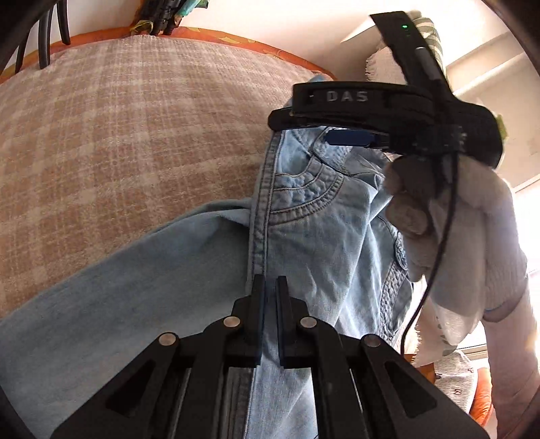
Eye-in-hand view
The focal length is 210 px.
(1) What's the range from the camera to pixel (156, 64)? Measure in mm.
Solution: 153 mm
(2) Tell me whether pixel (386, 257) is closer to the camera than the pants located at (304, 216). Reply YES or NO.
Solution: NO
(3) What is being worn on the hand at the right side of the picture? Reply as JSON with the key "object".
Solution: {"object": "glove"}
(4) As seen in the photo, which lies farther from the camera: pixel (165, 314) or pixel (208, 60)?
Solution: Pixel (208, 60)
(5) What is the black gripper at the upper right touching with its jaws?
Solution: a denim garment
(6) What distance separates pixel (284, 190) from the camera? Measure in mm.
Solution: 149 mm
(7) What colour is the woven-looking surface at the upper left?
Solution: brown
